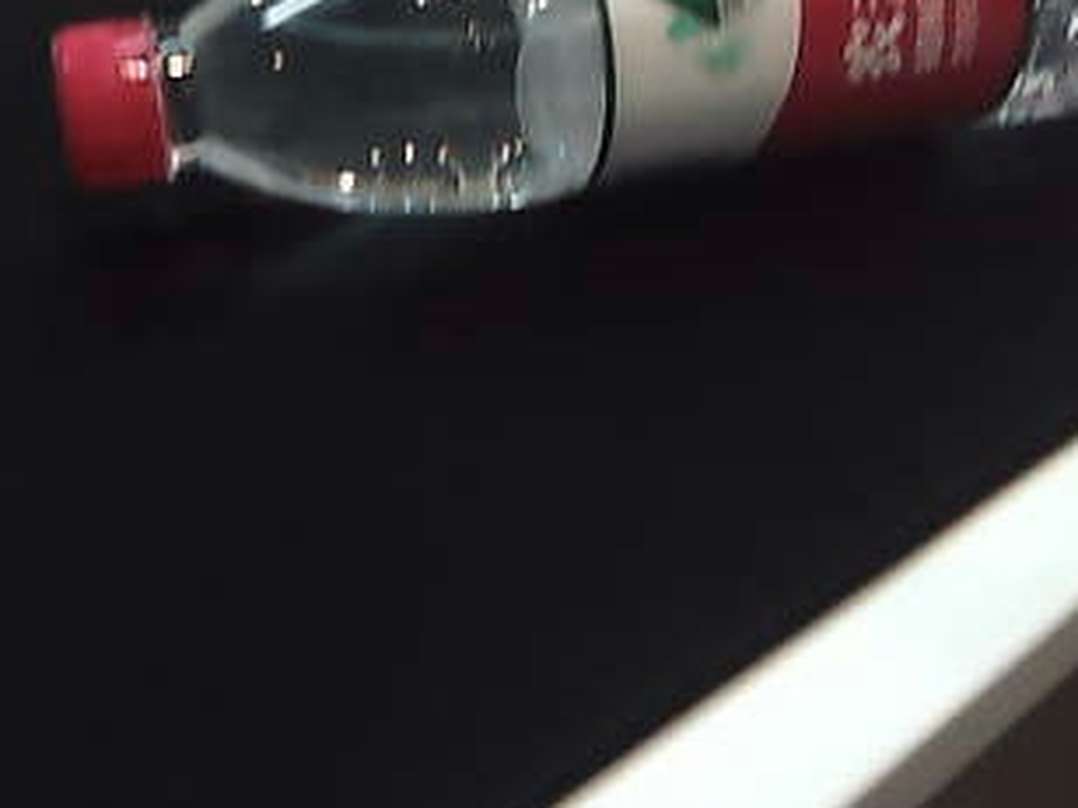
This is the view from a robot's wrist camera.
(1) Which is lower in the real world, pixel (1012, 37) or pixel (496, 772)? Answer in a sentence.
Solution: Pixel (496, 772) is lower.
